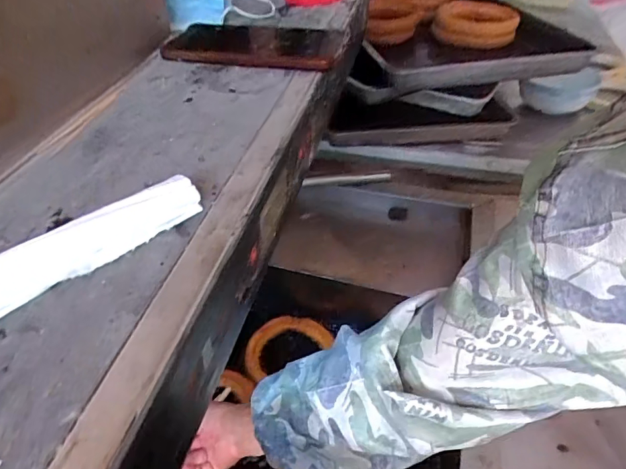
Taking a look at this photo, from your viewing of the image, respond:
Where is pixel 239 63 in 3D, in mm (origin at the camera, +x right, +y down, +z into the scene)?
(-65, -149, 395)

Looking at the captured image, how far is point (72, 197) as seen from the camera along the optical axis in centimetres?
25.6

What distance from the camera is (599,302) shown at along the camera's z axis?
10.86 inches

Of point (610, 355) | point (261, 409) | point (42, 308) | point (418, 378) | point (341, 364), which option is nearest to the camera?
point (42, 308)

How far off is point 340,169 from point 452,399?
1.875ft

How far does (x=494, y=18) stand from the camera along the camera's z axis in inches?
38.92

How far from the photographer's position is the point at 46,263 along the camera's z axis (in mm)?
201

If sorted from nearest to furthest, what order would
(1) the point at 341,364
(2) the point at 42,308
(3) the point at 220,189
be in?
1. (2) the point at 42,308
2. (3) the point at 220,189
3. (1) the point at 341,364

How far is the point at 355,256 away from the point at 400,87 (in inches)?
13.54

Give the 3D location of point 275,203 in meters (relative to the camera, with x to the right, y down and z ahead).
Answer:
(-0.026, -0.021, 0.304)

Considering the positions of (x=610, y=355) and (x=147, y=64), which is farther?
(x=147, y=64)

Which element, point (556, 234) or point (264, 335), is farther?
point (264, 335)

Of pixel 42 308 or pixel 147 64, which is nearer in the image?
pixel 42 308

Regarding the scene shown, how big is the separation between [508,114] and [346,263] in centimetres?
49.6

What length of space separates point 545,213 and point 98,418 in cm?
26.1

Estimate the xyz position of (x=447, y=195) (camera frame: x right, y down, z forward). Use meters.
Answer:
(0.252, -0.074, 0.911)

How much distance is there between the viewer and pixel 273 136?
306 millimetres

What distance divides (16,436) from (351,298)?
29.53 inches

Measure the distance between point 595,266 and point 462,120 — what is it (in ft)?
2.408

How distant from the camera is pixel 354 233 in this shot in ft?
3.097

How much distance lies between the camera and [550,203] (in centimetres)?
28.5

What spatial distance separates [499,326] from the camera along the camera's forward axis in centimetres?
33.6

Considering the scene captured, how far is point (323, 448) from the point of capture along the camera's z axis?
0.489 meters
